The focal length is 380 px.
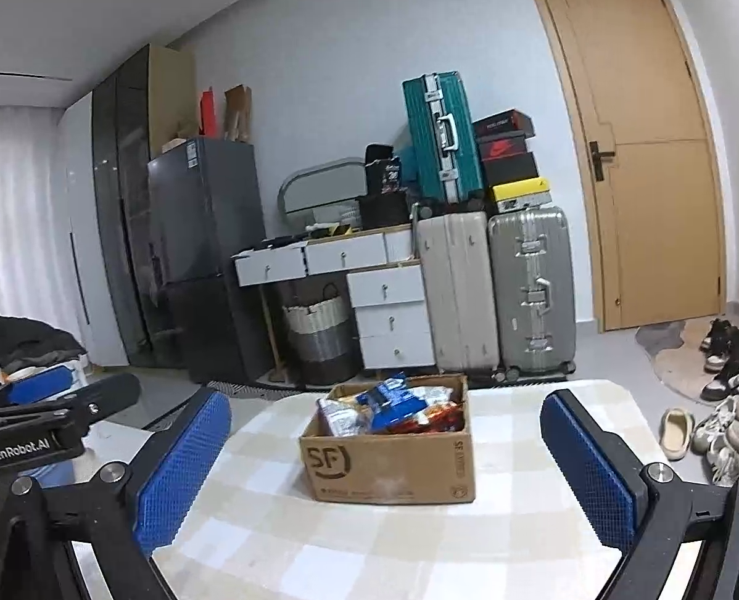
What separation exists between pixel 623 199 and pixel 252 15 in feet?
9.292

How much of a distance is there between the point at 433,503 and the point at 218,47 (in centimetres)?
310.9

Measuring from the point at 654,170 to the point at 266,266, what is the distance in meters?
2.281

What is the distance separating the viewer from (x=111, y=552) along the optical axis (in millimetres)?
45

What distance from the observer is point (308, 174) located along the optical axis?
7.248ft

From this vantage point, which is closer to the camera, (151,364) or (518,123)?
(518,123)

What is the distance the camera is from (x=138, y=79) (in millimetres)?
2005

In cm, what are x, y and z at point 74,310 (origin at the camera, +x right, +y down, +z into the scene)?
(-274.6, 12.3, 274.0)

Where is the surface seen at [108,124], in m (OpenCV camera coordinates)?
(-2.048, -1.326, 2.186)

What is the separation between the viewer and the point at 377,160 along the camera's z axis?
1.702 metres

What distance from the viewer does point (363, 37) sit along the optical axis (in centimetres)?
197.0

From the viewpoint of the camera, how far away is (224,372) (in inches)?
85.66

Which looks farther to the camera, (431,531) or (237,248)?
(237,248)

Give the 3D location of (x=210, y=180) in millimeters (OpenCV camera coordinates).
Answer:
(-904, -667, 1934)

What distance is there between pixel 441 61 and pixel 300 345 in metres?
1.823

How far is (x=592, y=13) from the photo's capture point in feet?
4.993

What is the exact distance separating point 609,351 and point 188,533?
1.959 m

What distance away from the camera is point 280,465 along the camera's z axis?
544 mm

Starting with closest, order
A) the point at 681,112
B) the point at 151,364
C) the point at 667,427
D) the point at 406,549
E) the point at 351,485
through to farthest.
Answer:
the point at 406,549
the point at 351,485
the point at 667,427
the point at 681,112
the point at 151,364

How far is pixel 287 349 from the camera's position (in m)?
2.234

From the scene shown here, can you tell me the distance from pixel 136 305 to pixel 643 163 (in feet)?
11.553

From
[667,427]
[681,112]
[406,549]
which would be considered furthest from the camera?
[681,112]

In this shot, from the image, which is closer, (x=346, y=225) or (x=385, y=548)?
(x=385, y=548)
